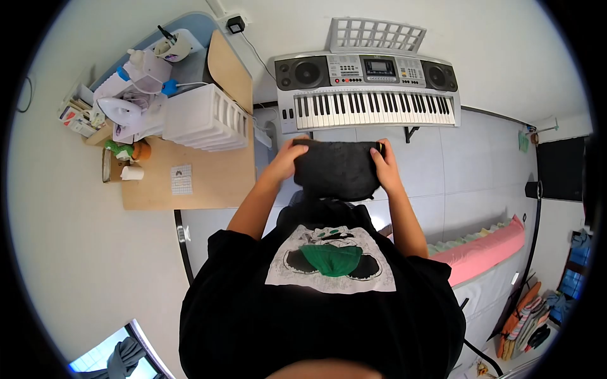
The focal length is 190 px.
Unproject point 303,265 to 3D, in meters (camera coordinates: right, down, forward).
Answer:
(0.001, 0.108, 0.238)

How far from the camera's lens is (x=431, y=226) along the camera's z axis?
1.413 metres

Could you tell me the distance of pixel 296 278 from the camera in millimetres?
213

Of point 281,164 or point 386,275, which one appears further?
point 281,164

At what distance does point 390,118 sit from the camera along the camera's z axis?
79.7 cm

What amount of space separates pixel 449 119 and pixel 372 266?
969 millimetres

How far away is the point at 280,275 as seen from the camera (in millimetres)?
217

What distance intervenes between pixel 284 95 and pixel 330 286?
77.3 cm

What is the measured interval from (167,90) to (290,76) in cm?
52.1

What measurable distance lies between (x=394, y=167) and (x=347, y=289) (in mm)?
279

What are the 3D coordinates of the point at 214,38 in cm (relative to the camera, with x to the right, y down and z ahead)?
(-27.0, -43.9, 42.3)

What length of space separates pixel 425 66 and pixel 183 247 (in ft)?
7.383

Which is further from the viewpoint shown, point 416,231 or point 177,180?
point 177,180

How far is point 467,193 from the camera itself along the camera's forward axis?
131.1 centimetres

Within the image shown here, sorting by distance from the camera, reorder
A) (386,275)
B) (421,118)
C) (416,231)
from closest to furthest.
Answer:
(386,275), (416,231), (421,118)

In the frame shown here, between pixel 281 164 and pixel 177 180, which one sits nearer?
pixel 281 164

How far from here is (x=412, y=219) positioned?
14.82 inches

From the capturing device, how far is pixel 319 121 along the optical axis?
818 mm

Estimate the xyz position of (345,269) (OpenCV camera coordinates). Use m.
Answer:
(0.056, 0.116, 0.236)

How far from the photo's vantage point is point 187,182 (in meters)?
0.801

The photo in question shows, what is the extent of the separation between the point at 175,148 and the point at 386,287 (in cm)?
101.0

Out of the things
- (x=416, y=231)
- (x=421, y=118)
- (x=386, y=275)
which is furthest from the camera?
(x=421, y=118)

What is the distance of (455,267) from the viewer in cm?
89.3
